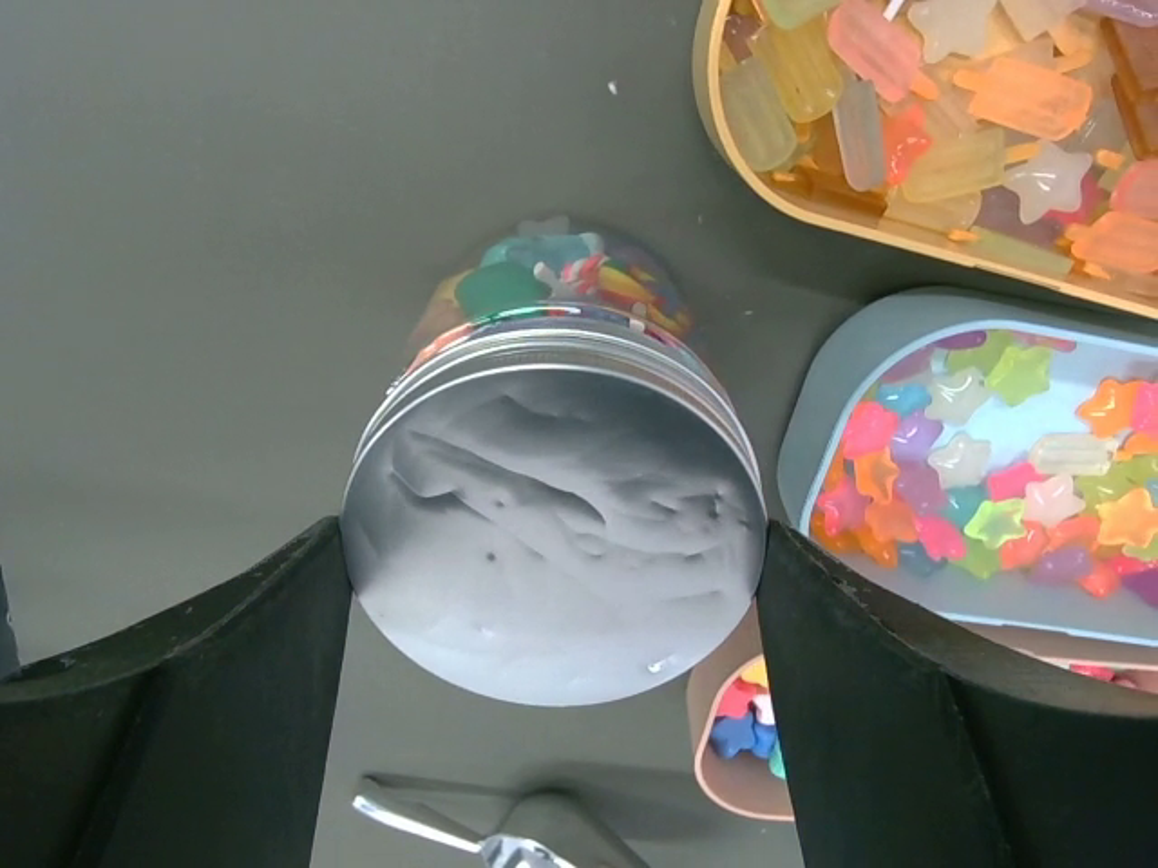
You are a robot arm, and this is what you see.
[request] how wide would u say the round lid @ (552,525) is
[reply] I'd say 0.081 m.
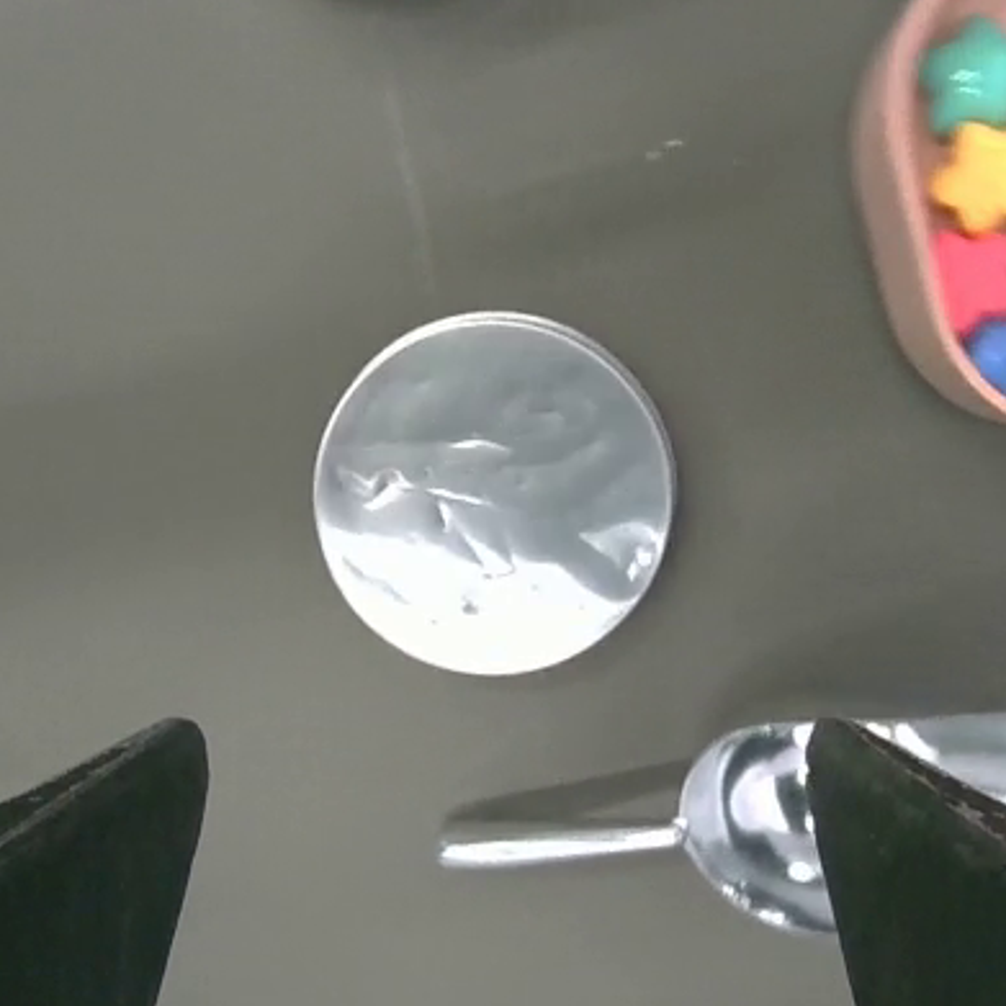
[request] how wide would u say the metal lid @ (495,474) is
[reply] I'd say 0.089 m.
